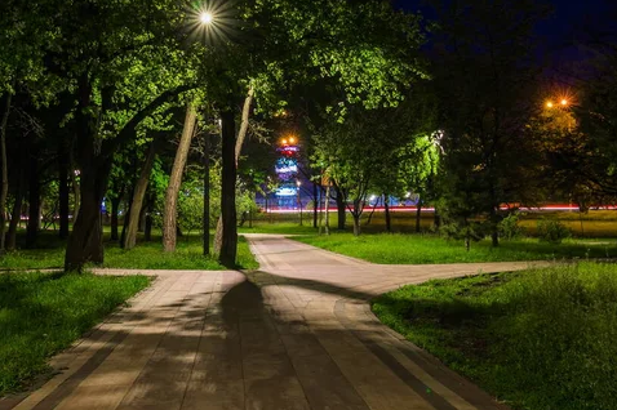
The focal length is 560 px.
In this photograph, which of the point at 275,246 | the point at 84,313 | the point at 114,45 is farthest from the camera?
the point at 275,246

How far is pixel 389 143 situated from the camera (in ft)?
113

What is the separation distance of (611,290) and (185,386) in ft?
26.3

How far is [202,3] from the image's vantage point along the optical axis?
12909mm

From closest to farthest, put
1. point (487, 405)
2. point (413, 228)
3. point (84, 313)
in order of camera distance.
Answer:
point (487, 405) < point (84, 313) < point (413, 228)

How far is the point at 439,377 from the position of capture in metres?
6.19

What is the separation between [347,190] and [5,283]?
28.7 m

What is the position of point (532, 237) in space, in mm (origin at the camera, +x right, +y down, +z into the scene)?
(14174, 2082, 35297)

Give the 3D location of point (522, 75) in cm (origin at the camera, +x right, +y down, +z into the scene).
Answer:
(1029, -625, 2679)

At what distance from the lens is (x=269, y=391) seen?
18.4ft

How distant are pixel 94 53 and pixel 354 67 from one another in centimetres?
641

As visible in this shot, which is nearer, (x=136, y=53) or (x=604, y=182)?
(x=136, y=53)

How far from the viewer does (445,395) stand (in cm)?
555

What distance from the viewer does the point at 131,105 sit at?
1879 cm

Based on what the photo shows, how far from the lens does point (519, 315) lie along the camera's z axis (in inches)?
354

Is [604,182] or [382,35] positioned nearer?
[382,35]

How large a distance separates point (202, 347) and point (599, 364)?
188 inches

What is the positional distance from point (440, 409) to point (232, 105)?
1350 cm

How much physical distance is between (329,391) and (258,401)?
75 centimetres

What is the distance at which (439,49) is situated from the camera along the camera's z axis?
28306 millimetres

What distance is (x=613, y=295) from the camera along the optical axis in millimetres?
9790

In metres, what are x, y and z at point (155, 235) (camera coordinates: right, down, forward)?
(-13.85, 2.74, 50.91)

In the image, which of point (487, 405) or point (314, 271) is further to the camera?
point (314, 271)
